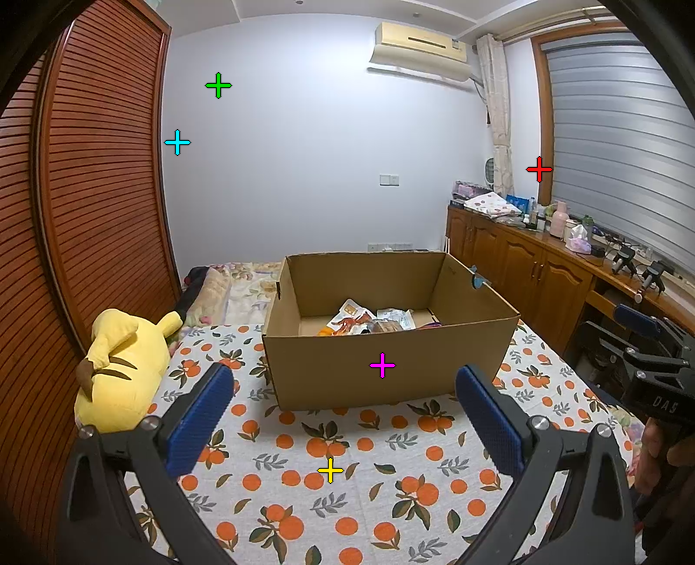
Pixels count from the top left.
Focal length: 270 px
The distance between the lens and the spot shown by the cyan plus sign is 157.2 cm.
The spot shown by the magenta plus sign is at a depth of 28.0 cm.
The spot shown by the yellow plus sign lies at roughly 23.3 cm from the camera.
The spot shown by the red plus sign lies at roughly 148.6 cm from the camera.
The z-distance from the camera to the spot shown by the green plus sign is 144.1 cm.
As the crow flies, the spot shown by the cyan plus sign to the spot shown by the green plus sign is 55.8 cm.
